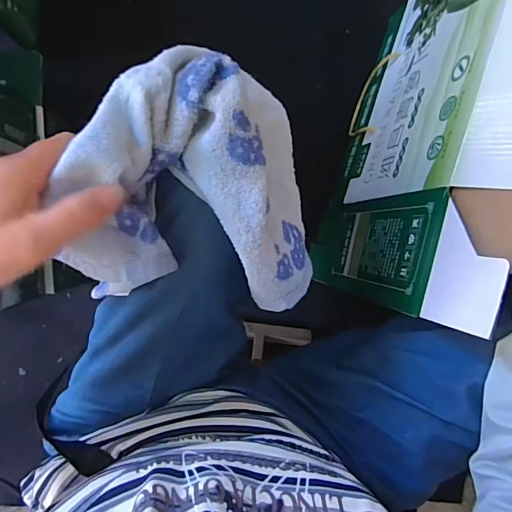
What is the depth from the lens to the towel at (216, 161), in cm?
31.7
